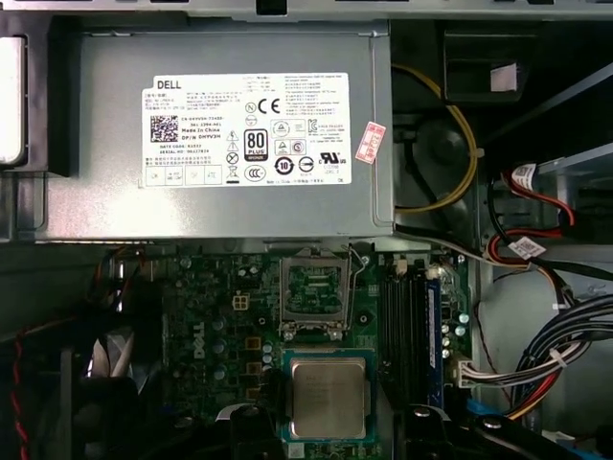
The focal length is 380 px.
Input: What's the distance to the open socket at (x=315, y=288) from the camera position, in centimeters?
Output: roughly 28.1cm
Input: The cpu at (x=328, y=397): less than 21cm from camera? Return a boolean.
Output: true
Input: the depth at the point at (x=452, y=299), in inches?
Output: roughly 11.2in
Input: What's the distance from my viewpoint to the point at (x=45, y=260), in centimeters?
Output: roughly 17.1cm
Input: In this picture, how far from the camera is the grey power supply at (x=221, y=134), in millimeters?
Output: roughly 141mm
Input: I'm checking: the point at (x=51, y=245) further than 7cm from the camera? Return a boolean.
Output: true
